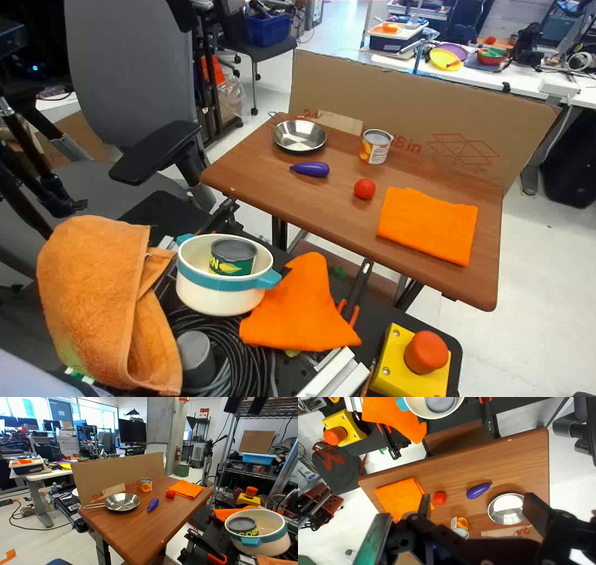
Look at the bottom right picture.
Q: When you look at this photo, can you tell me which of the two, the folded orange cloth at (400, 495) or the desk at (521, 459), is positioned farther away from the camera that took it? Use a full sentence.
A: As for the folded orange cloth at (400, 495) and the desk at (521, 459), the farther away is the folded orange cloth.
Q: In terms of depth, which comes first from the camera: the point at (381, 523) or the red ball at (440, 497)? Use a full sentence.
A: Of the point at (381, 523) and the red ball at (440, 497), the one in front from the camera's view is the point at (381, 523).
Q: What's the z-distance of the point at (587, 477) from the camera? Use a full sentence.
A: The camera is separated from the point at (587, 477) by 1.263 metres.
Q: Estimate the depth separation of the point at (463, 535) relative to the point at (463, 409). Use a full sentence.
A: The depth of the point at (463, 535) exceeds that of the point at (463, 409) by 0.178 metres.
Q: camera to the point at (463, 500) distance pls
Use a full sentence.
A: The distance from the camera to the point at (463, 500) comes out to 0.593 metres.
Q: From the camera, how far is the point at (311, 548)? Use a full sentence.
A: Along the camera's viewing axis, the point at (311, 548) is 2.024 metres out.
